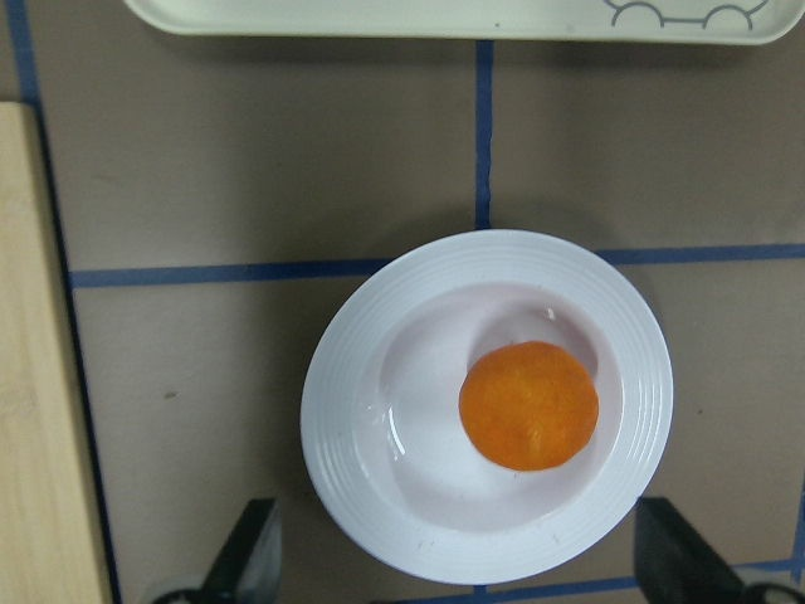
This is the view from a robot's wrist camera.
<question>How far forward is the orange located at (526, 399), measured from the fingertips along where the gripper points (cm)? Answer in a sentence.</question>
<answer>Ignoring sideways offset, the orange located at (526, 399) is ahead of the fingertips along the approach axis by 14.0 centimetres.</answer>
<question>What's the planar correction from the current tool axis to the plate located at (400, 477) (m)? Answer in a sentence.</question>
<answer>The in-plane displacement from the gripper axis to the plate located at (400, 477) amounts to 0.016 metres to the left and 0.071 metres down.</answer>
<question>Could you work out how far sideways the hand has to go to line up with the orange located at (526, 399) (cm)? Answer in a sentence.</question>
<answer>The lateral offset of the orange located at (526, 399) from the gripper fingertips is 5.0 centimetres to the right.</answer>
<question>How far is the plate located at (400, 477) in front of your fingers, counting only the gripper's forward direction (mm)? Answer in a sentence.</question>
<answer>Only counting the approach direction, the plate located at (400, 477) is forward of the fingertip plane by 196 millimetres.</answer>
